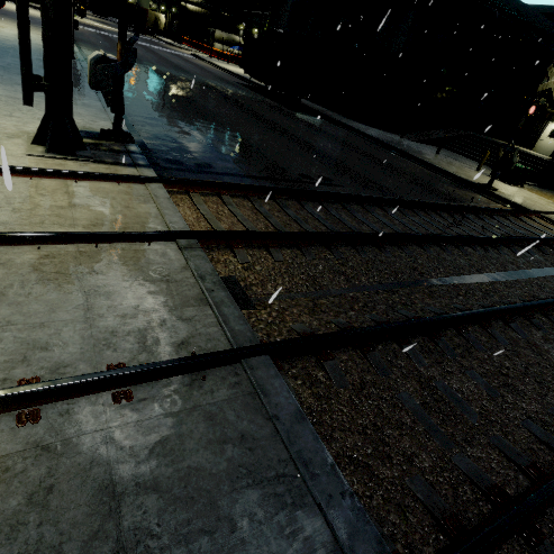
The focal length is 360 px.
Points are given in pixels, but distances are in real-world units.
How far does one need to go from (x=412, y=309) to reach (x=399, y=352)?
1314 millimetres

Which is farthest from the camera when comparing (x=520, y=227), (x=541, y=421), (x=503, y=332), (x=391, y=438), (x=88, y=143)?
(x=520, y=227)

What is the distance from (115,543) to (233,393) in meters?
1.34

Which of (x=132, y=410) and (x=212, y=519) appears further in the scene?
(x=132, y=410)

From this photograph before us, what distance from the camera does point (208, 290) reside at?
14.2 ft

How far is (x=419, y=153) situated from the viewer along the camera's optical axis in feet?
69.7

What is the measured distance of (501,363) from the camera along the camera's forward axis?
5.13m

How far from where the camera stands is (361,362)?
424 centimetres

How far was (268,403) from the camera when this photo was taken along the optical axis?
321cm

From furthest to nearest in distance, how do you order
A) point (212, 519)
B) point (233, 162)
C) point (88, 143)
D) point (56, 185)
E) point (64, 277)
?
point (233, 162) > point (88, 143) > point (56, 185) > point (64, 277) > point (212, 519)

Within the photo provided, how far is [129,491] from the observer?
92.6 inches

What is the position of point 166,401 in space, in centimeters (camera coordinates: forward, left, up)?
(297, 91, -102)

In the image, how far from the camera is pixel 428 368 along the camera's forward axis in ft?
14.9

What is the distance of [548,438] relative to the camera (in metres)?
4.04

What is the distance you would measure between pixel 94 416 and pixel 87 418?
0.18 feet

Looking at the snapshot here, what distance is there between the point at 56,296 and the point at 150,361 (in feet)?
4.16

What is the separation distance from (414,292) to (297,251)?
2.18 m

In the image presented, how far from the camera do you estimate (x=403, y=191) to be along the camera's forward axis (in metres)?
13.0

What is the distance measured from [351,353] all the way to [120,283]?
2.79m

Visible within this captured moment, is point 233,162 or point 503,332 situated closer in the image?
point 503,332

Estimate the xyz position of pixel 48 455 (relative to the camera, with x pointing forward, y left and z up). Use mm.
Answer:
(2381, 1520, -1186)

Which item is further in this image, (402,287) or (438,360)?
(402,287)

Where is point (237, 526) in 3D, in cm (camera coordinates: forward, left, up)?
(237, 26, -161)
